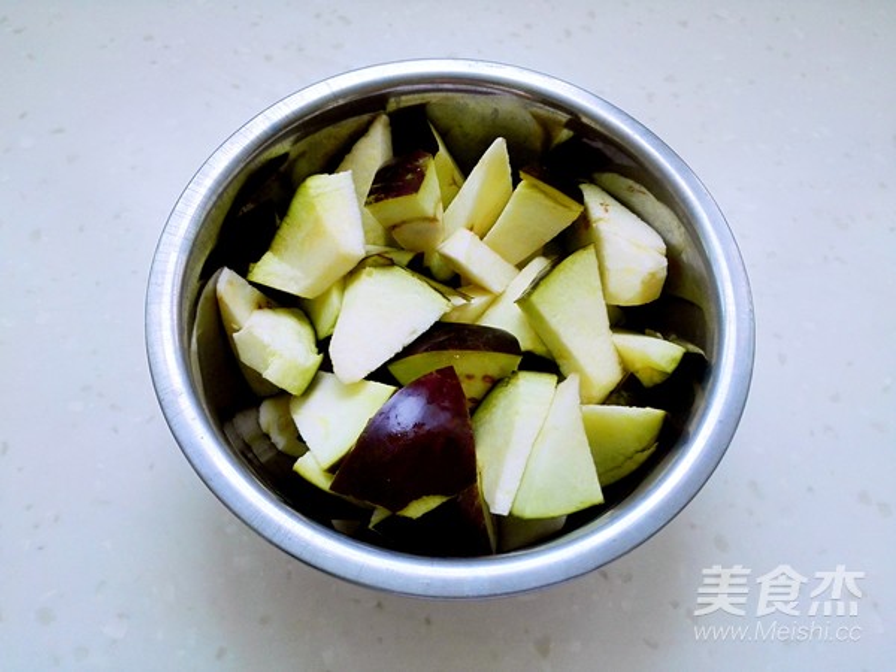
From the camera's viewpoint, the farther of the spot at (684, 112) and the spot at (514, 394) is the spot at (684, 112).
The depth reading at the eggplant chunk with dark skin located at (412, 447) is 417 millimetres.
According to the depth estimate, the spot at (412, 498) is 423 millimetres from the camera.
